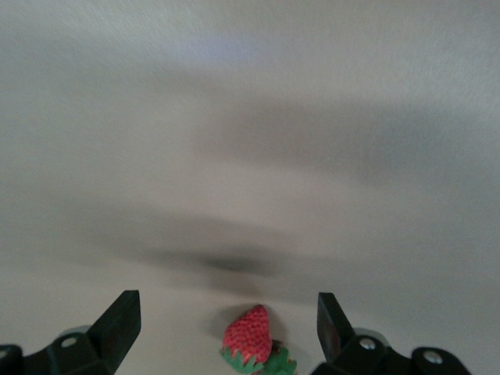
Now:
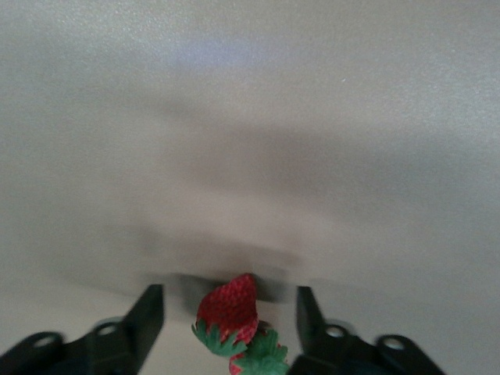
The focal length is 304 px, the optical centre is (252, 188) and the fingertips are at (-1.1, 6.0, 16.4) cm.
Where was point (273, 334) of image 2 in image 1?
[285, 351]
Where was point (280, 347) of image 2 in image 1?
[290, 362]
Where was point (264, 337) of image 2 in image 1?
[277, 354]
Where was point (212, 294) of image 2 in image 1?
[234, 325]
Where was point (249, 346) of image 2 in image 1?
[266, 364]
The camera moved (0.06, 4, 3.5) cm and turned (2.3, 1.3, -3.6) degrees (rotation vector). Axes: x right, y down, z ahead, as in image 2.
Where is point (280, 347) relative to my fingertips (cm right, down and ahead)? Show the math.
Match in image 1: (290, 362)
Lens distortion: small
Without the rotation = (290, 362) rotated by (-2.3, -1.3, 3.6) degrees = (272, 380)
Disparity in y = 380 - 347 = 33 px
Pixels from centre = 380 - 188 = 192 px
Depth = (focal length × move down - pixels from centre × move ahead) / disparity = (304 × 4 - 192 × 3.5) / 33 = (1216 - 672) / 33 = 544 / 33 = 16.5 cm
Right of the camera = (x - centre x) × depth / focal length = (280 - 252) × 16.5 / 304 = 1.5 cm
Down from the camera = (y - centre y) × depth / focal length = (347 - 188) × 16.5 / 304 = 8.6 cm
From the fingertips = (right, down, depth) - fingertips = (1.5, 8.6, 16.5) - (-1.1, 6.0, 16.4) = (2.6, 2.6, 0.1) cm
If I closed now, would that point be between the fingertips? no
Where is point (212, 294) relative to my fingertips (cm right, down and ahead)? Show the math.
Match in image 1: (234, 325)
Lens distortion: small
Without the rotation = (234, 325) rotated by (-2.3, -1.3, 3.6) degrees = (218, 339)
Disparity in y = 339 - 294 = 45 px
Pixels from centre = 339 - 188 = 151 px
Depth = (focal length × move down - pixels from centre × move ahead) / disparity = (304 × 4 - 151 × 3.5) / 45 = (1216 - 528.5) / 45 = 687.5 / 45 = 15.3 cm
Right of the camera = (x - centre x) × depth / focal length = (212 - 252) × 15.3 / 304 = -2.0 cm
Down from the camera = (y - centre y) × depth / focal length = (294 - 188) × 15.3 / 304 = 5.3 cm
From the fingertips = (right, down, depth) - fingertips = (-2.0, 5.3, 15.3) - (-1.1, 6.0, 16.4) = (-0.9, -0.7, -1.1) cm
If I closed now, would that point be between the fingertips? yes
